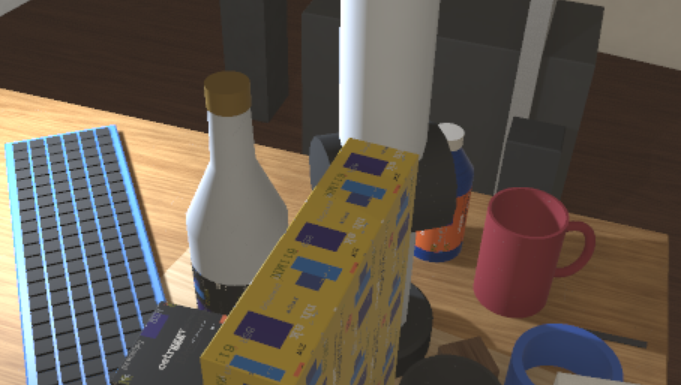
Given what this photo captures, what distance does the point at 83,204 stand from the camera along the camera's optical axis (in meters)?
0.859

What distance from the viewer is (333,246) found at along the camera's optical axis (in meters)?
0.441

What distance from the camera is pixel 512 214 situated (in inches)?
30.62

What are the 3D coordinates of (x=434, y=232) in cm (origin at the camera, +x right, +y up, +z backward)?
(9.6, -4.1, -80.0)

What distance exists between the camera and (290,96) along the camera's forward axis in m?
2.776

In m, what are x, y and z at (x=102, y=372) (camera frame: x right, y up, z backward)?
(-0.206, -0.156, -0.686)

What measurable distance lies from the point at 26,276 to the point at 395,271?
1.381 feet

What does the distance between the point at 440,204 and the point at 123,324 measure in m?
0.323

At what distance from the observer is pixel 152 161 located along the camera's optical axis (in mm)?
952

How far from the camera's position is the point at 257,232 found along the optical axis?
1.848 ft

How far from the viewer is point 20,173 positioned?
89.9 cm

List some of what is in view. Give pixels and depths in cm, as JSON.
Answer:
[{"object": "keyboard", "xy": [77, 276], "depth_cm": 77.4}]

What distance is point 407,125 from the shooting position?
0.562m
